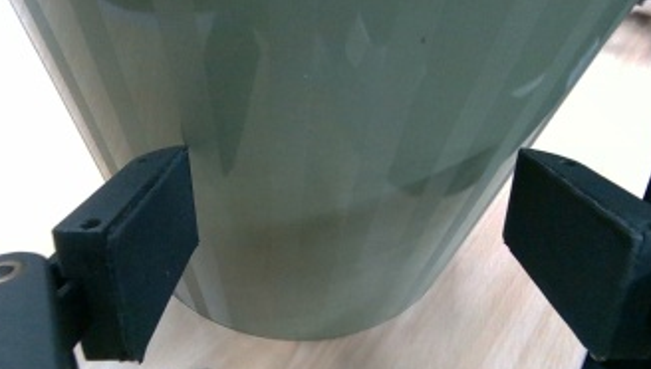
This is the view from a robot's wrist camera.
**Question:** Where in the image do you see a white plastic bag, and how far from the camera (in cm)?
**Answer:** can't see any white plastic bag

